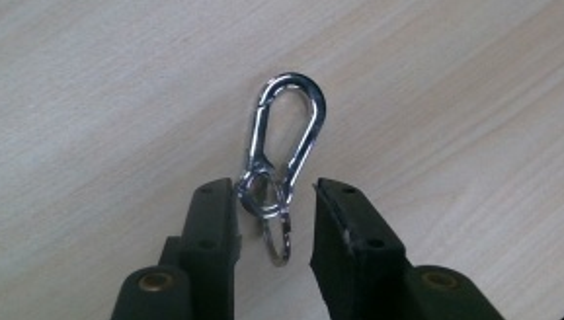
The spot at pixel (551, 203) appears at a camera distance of 0.174m.
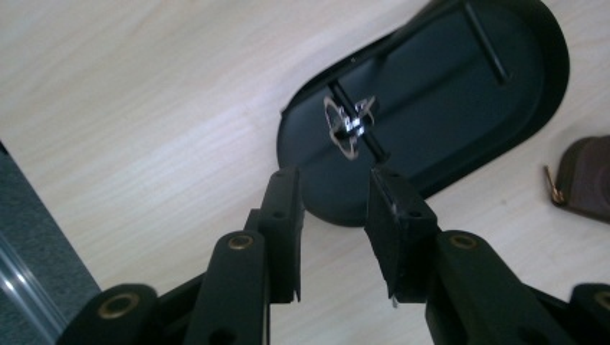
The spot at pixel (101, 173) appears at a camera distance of 0.305m.
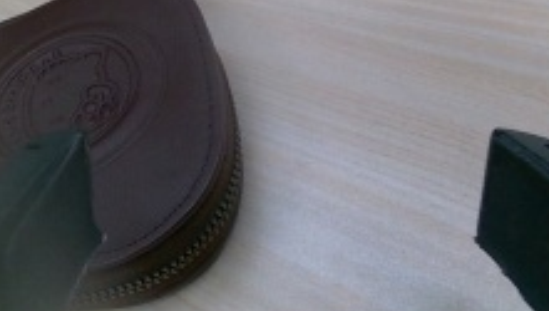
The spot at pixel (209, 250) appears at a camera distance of 0.146m.
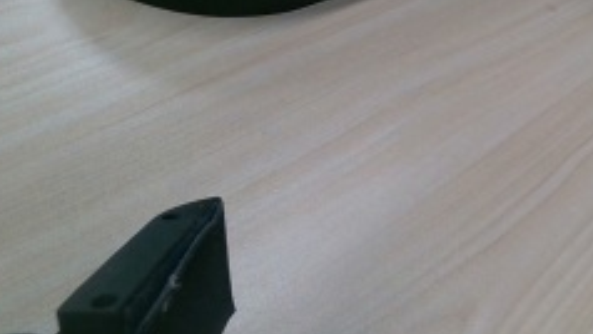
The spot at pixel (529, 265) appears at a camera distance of 0.172m.
